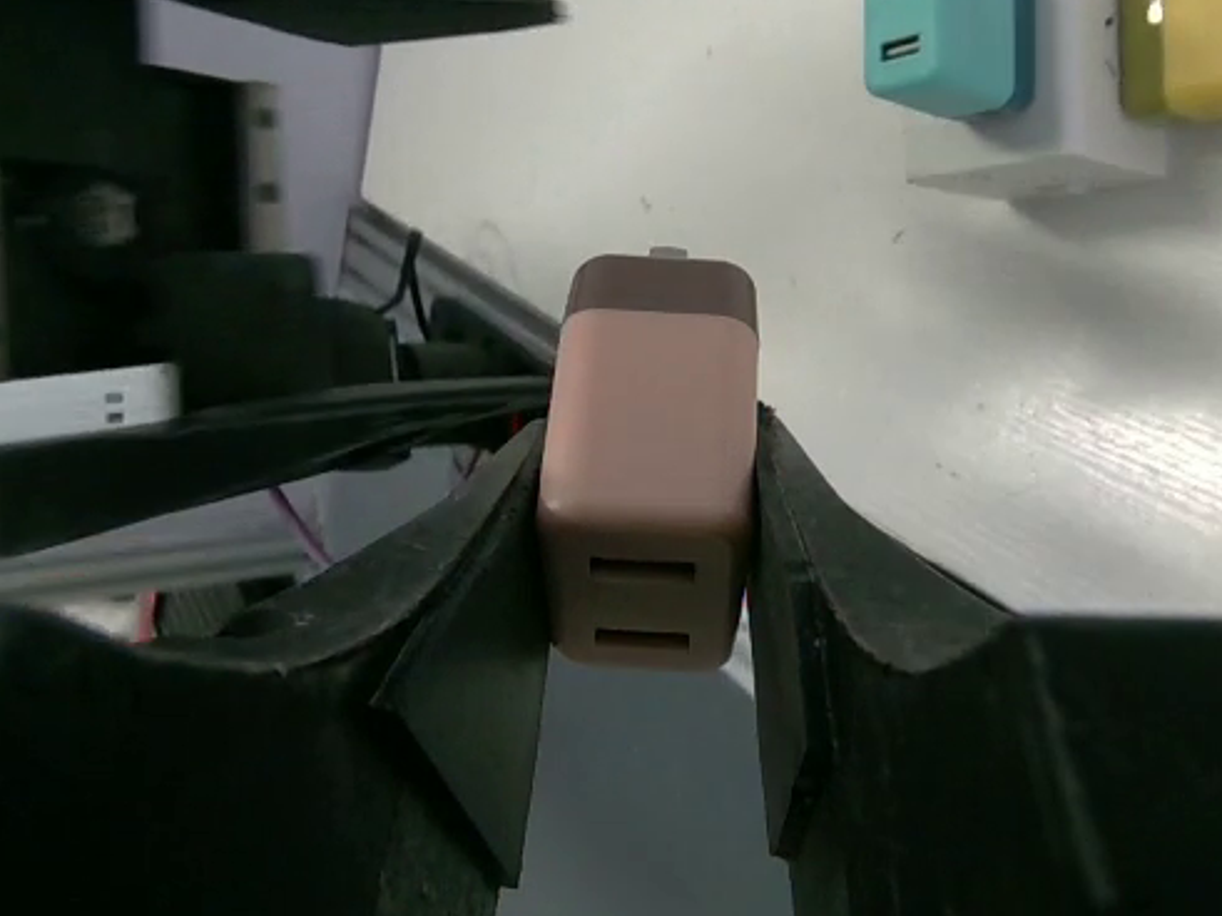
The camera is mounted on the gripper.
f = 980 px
After exchanging the positions of the pink-brown plug seen at x=648, y=474 and the teal plug seen at x=944, y=26, would the camera see the teal plug seen at x=944, y=26 as the nearer of the two?
yes
If each object's y is its pixel distance from the top edge of the image, which is nearer zero, the teal plug seen at x=944, y=26 or the pink-brown plug seen at x=648, y=474?
the teal plug
Reading this image like a line of Arabic text, which would you reach first, the pink-brown plug seen at x=648, y=474 or the teal plug seen at x=944, y=26?
the teal plug
For someone facing the camera, would it be right to tell them the pink-brown plug seen at x=648, y=474 is on their left compared to the teal plug seen at x=944, y=26?
no
